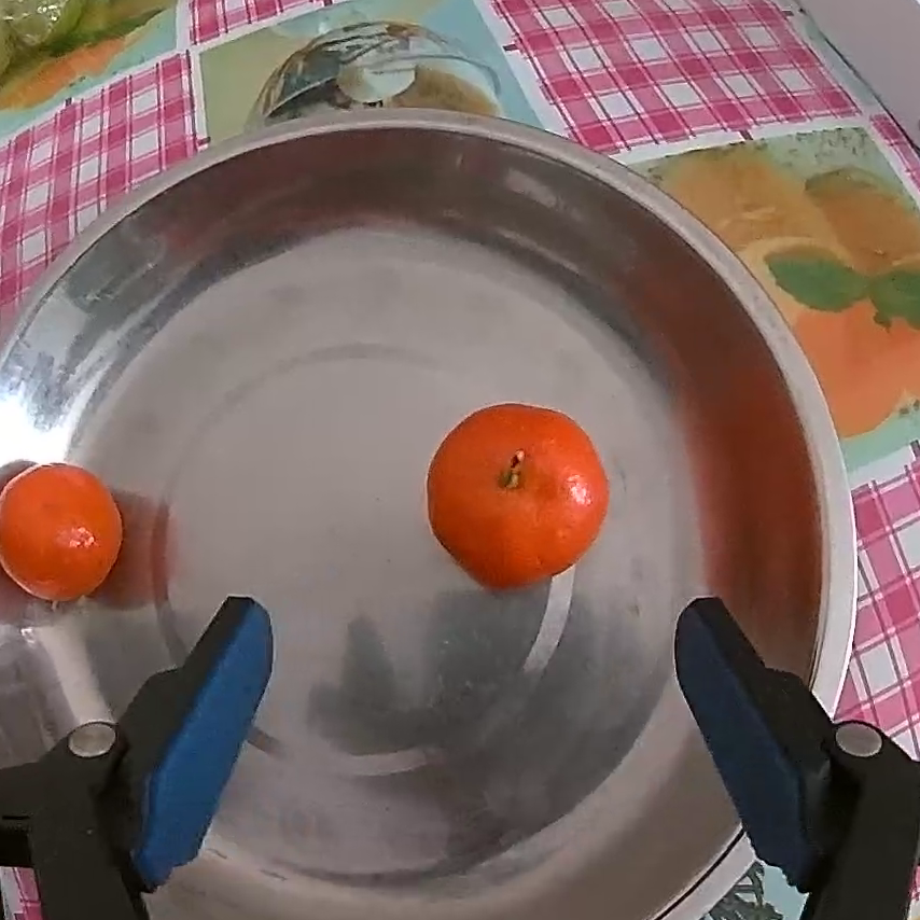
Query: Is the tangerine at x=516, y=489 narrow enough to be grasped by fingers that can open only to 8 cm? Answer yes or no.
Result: yes
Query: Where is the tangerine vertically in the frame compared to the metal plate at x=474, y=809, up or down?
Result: up
